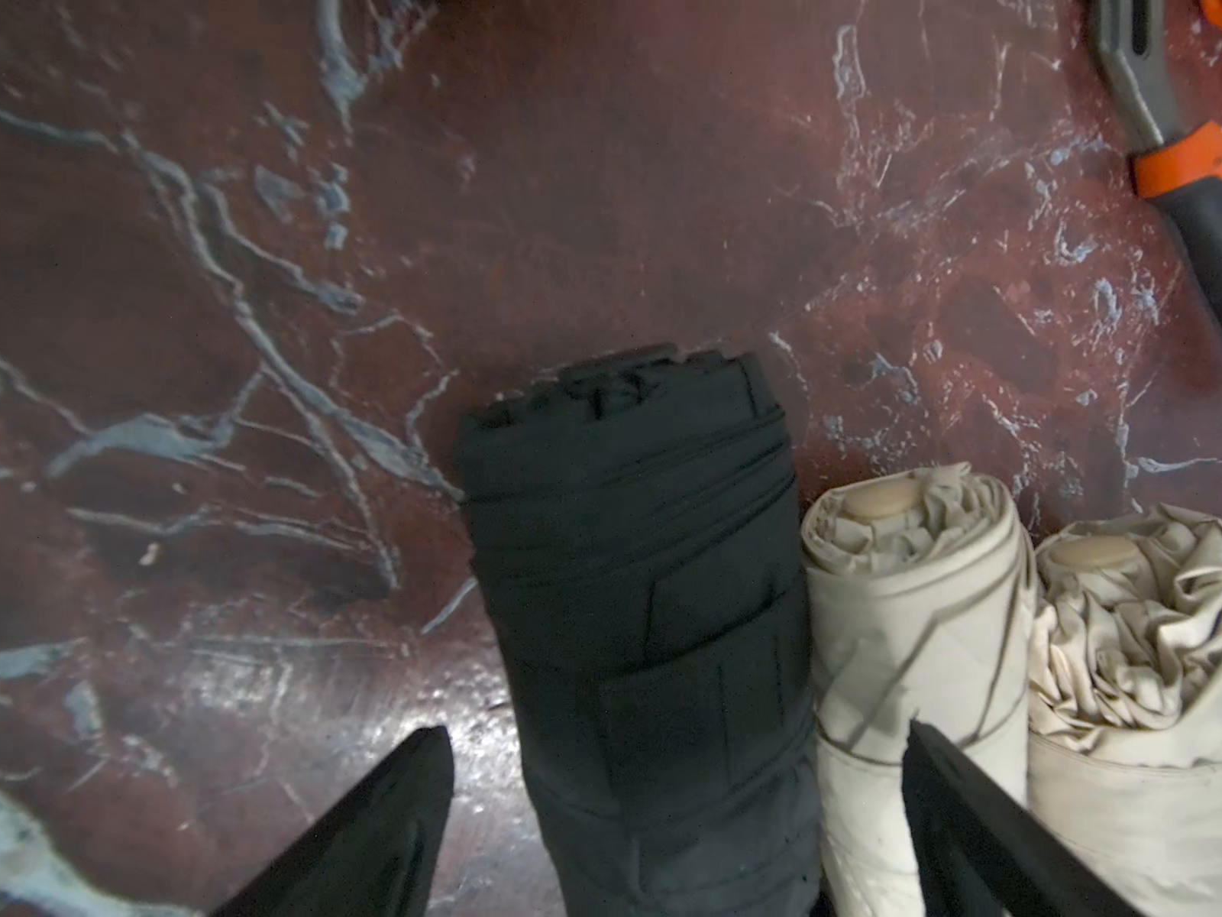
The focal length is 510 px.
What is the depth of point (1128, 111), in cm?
16.0
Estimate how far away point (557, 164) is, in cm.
11.5
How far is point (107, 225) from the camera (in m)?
0.093
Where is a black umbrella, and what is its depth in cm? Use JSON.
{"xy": [638, 602], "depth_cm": 8.3}
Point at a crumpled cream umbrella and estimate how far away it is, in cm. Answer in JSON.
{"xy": [1146, 659], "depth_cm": 13.0}
